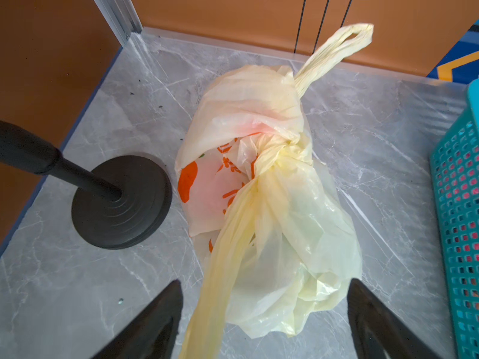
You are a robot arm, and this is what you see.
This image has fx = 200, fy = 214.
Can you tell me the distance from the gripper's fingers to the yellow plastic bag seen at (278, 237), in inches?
The separation between the fingertips and the yellow plastic bag seen at (278, 237) measures 1.9 inches.
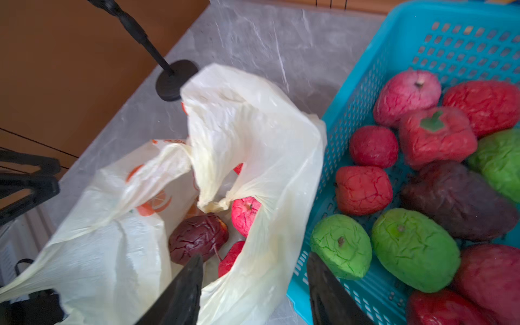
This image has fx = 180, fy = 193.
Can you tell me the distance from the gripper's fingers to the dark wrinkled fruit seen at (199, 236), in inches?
The separation between the fingertips and the dark wrinkled fruit seen at (199, 236) measures 6.4 inches.
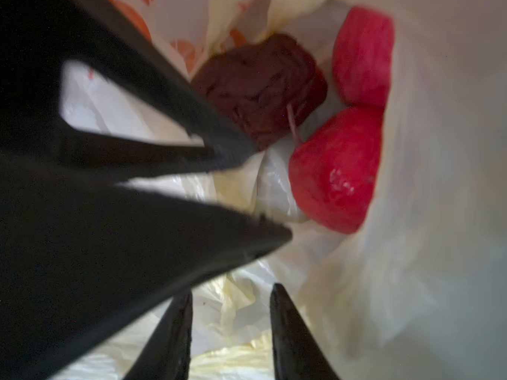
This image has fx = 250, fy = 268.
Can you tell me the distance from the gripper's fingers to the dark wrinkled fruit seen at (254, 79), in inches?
The separation between the fingertips and the dark wrinkled fruit seen at (254, 79) measures 4.1 inches.
